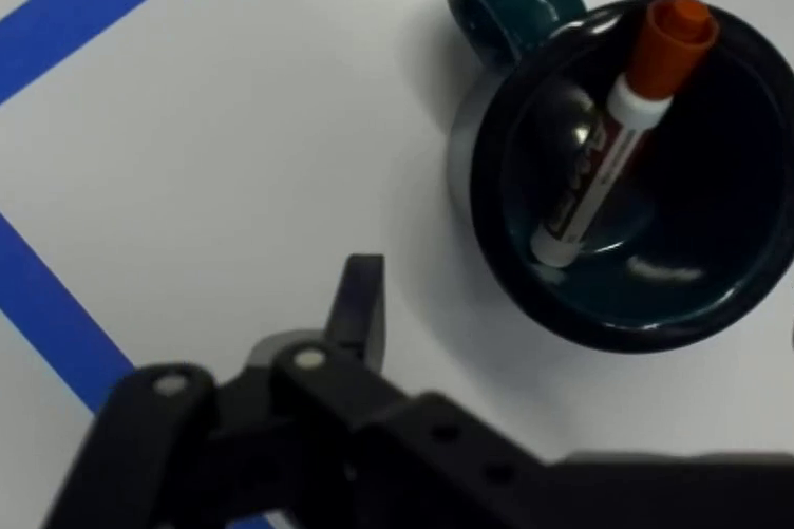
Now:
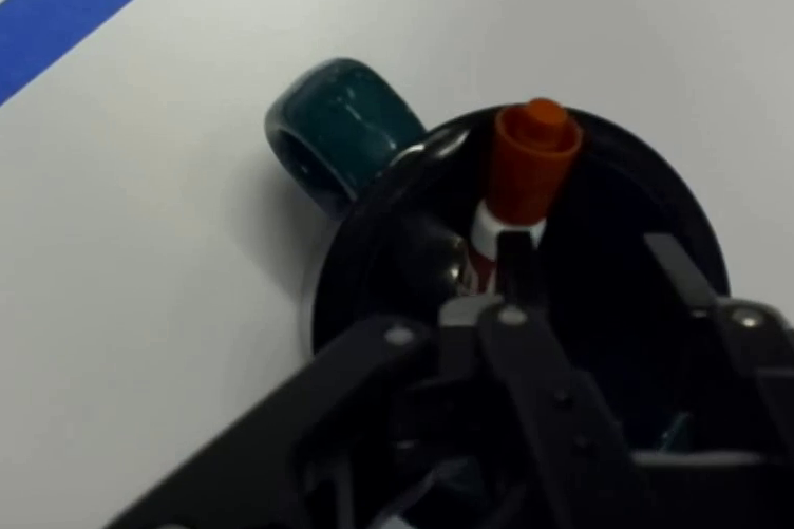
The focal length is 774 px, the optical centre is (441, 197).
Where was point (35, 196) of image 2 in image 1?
[251, 20]
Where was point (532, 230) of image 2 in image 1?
[660, 104]
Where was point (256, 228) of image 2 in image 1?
[421, 71]
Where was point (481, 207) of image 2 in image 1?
[621, 79]
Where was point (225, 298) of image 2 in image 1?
[390, 125]
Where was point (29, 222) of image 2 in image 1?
[244, 41]
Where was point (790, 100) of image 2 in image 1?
out of view
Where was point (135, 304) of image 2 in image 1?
[320, 120]
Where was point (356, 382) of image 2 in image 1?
on the gripper
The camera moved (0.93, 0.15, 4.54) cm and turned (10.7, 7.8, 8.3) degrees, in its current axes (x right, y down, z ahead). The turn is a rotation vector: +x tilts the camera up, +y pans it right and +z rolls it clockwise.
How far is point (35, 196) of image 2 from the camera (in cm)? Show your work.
Same point in image 1: (251, 20)
Lens distortion: small
With the camera's turn undone = (251, 20) rotated by (-10.7, -7.8, -8.3) degrees = (126, 200)
Disparity in x = 126 − 35 = 91 px
Pixels from centre = 126 − 441 = -315 px
Depth = (focal length × move right − pixels from centre × move ahead) / disparity = (774 × 0.93 − (-315) × 4.54) / 91 = (719.82 − (-1430.1)) / 91 = 2149.92 / 91 = 23.6 cm
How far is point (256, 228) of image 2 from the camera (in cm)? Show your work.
Same point in image 1: (421, 71)
Lens distortion: small
With the camera's turn undone = (421, 71) rotated by (-10.7, -7.8, -8.3) degrees = (308, 228)
Disparity in x = 308 − 256 = 52 px
Pixels from centre = 308 − 441 = -133 px
Depth = (focal length × move right − pixels from centre × move ahead) / disparity = (774 × 0.93 − (-133) × 4.54) / 52 = (719.82 − (-603.82)) / 52 = 1323.64 / 52 = 25.5 cm
